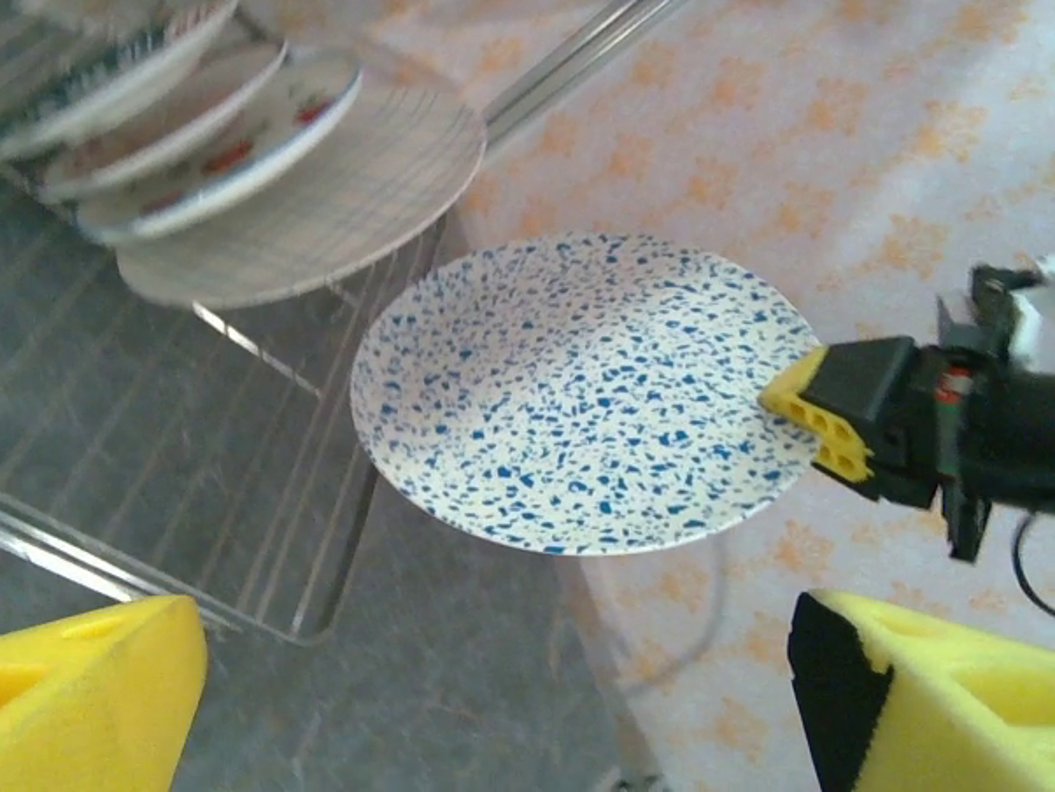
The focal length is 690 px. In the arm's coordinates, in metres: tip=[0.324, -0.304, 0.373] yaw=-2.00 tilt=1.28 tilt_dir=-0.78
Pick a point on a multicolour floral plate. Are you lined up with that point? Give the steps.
Multicolour floral plate: at (309, 95)
Spot straight below the gripper: left of the picture
Offset right in the picture ≈ 0.028 m
Offset up in the picture ≈ 0.393 m
Picture right, in the arm's axes = (cos(yaw), sin(yaw)) = (cos(-2.00), sin(-2.00)) = (-0.416, -0.909)
Picture up, in the arm's axes = (-sin(yaw), cos(yaw)) = (0.909, -0.416)
Move = offset right * picture right + offset up * picture up = 0.028 * (-0.416, -0.909) + 0.393 * (0.909, -0.416) = (0.346, -0.189) m
Target = tip + move = (0.324, -0.304) + (0.346, -0.189) = (0.670, -0.493) m
Distance to move = sqrt(0.346^2 + (-0.189)^2) = 0.394 m
Lined up (within 0.02 m)? 0.394 >= 0.02, so no
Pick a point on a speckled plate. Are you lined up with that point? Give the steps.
Speckled plate: at (554, 393)
Spot straight below the gripper: left of the picture
Offset right in the picture ≈ 0.172 m
Offset up in the picture ≈ 0.190 m
Picture right, in the arm's axes = (cos(yaw), sin(yaw)) = (cos(-2.00), sin(-2.00)) = (-0.416, -0.909)
Picture up, in the arm's axes = (-sin(yaw), cos(yaw)) = (0.909, -0.416)
Move = offset right * picture right + offset up * picture up = 0.172 * (-0.416, -0.909) + 0.190 * (0.909, -0.416) = (0.101, -0.235) m
Target = tip + move = (0.324, -0.304) + (0.101, -0.235) = (0.425, -0.539) m
Distance to move = sqrt(0.101^2 + (-0.235)^2) = 0.256 m
Lined up (within 0.02 m)? 0.256 >= 0.02, so no
